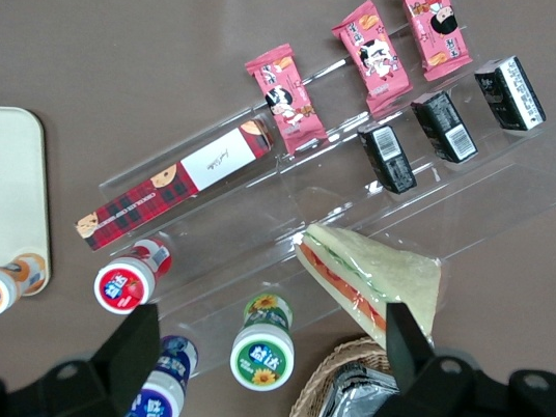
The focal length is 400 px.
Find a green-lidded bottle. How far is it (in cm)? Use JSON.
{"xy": [263, 344], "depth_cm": 33.9}
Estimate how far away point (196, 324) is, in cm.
42.8
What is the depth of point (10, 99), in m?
0.54
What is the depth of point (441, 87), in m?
0.53
